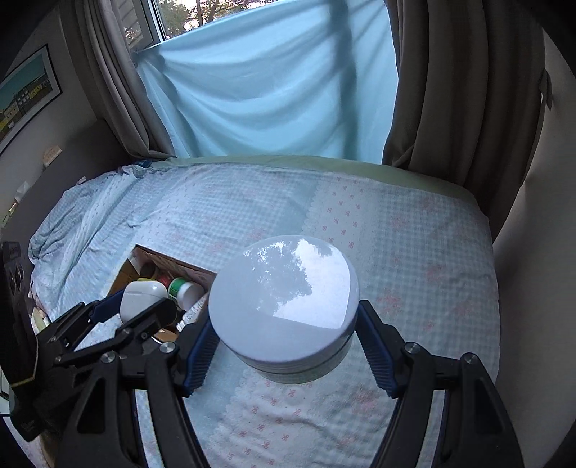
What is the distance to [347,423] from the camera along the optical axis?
0.278 meters

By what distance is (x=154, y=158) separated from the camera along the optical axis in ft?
3.542

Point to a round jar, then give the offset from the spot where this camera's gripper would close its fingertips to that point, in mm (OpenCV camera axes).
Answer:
(284, 305), offset (-2, -14, -47)

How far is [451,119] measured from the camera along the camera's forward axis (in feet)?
1.329

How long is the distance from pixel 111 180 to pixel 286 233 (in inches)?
43.15

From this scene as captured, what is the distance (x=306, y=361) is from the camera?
0.074 metres

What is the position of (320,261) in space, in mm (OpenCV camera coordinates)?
(13, 6, 90)

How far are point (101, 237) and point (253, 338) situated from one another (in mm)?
1097

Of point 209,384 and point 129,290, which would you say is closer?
point 129,290

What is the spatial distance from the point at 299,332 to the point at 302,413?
1.150 feet

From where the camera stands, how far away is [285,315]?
0.080 metres

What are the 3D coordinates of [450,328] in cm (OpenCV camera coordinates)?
(31.9, 16.0, 32.4)

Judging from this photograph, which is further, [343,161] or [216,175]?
[216,175]

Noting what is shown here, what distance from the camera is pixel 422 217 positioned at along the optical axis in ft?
1.588

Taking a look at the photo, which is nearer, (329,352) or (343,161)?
(329,352)

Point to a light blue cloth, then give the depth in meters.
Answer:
[274,79], 0.707 meters

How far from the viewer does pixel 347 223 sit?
1.728 feet

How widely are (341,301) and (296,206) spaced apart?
52.7 centimetres

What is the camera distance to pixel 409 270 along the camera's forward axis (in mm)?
420
